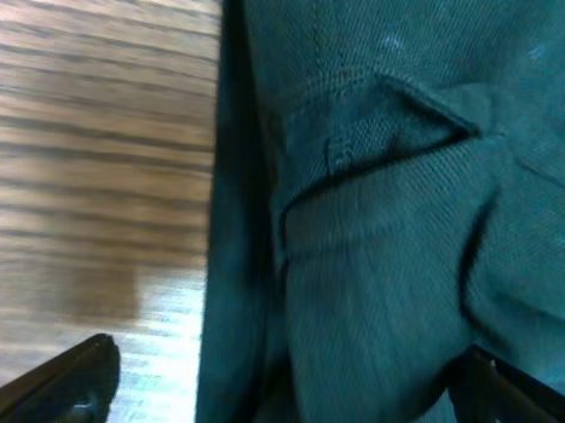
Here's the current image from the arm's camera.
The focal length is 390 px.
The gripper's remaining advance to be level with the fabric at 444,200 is 2 centimeters.
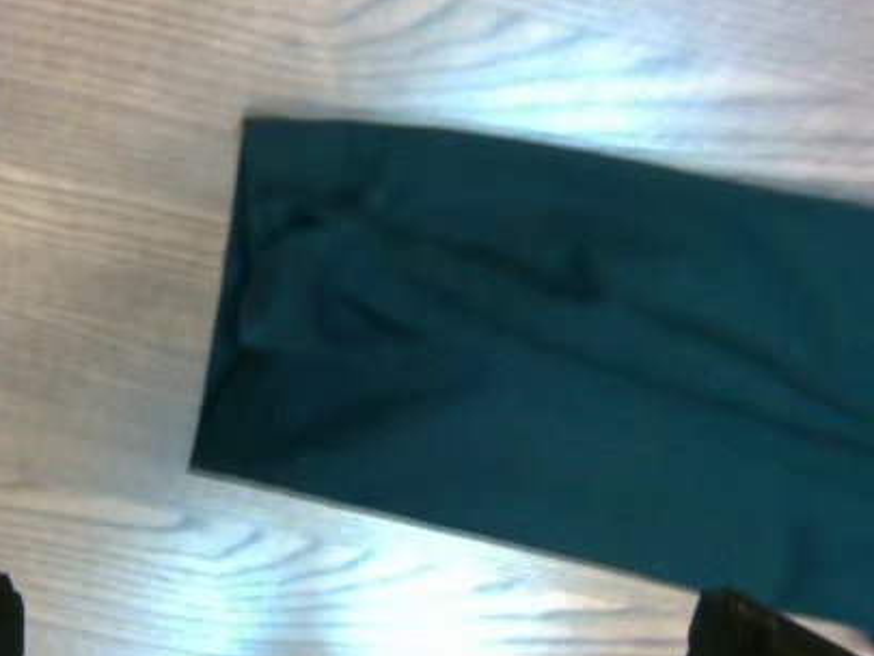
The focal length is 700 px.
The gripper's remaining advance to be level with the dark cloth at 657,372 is 25 centimeters.
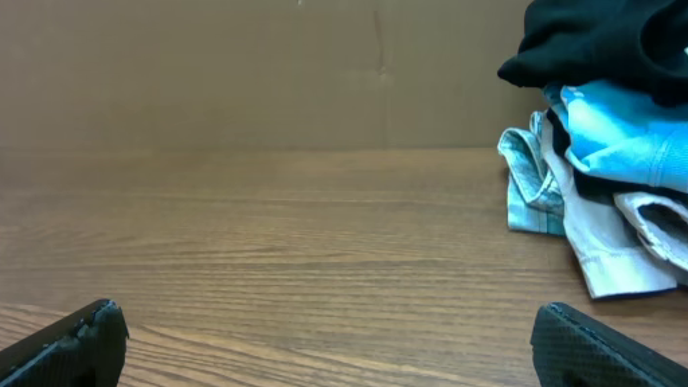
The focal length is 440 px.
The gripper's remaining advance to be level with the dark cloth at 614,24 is 24 centimeters.
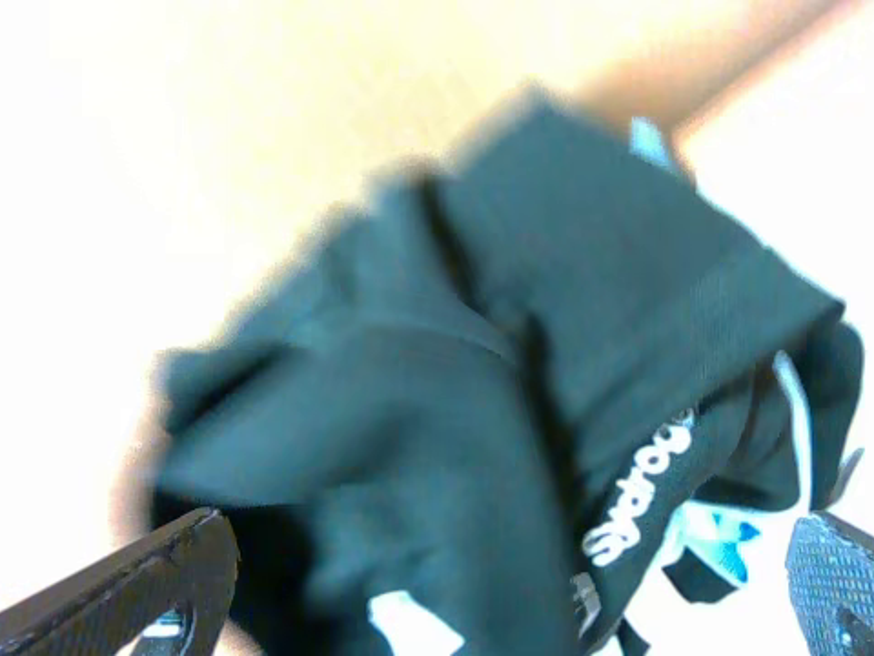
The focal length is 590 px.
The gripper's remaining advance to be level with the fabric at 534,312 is 9 centimeters.
